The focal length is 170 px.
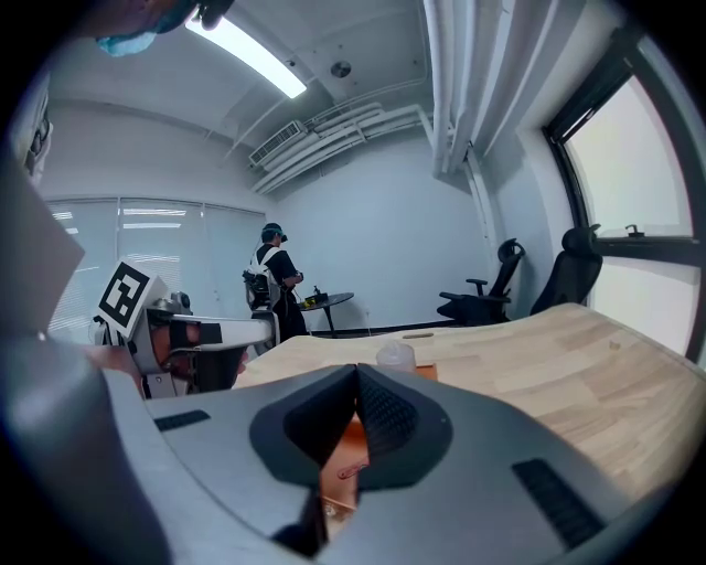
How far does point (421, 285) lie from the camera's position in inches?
77.85

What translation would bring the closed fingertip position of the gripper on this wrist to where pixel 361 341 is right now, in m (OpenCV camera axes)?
(0.031, 0.199, 0.576)

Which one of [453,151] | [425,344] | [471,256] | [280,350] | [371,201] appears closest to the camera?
[425,344]

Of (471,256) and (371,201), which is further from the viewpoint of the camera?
(371,201)

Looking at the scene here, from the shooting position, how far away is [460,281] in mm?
1788

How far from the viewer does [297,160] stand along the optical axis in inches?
76.20

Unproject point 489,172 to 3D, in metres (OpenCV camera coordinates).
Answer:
(1.379, -1.131, 1.262)

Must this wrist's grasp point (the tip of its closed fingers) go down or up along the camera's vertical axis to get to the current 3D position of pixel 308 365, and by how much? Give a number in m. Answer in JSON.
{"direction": "down", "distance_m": 0.250}

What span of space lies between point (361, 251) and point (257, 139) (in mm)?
2333

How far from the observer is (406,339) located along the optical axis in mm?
600

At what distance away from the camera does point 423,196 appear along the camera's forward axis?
1847 millimetres

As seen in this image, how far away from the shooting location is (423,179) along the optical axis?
1.815 m

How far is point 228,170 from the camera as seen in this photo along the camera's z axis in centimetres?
190.6

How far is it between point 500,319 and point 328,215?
2352 mm

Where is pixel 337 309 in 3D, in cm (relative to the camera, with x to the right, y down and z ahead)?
(-27.9, 41.2, 246.7)

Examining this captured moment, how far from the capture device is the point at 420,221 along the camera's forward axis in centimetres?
189.3

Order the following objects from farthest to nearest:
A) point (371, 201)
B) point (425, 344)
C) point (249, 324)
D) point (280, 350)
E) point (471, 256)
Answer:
point (371, 201) → point (471, 256) → point (280, 350) → point (425, 344) → point (249, 324)

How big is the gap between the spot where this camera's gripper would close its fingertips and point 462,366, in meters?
0.410

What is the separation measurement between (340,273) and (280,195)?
1.801 metres

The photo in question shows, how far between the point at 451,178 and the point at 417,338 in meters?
2.080

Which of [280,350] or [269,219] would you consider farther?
[269,219]

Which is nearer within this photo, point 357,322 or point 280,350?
point 280,350

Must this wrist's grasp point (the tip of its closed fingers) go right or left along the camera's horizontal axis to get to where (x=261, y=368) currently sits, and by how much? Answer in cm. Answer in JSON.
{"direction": "left", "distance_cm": 37.2}

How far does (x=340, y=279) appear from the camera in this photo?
2377mm

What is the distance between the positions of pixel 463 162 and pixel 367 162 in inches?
49.17

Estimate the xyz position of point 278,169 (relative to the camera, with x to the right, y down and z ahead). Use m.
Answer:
(-1.102, -1.613, 1.997)

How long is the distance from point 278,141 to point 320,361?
248.0 cm
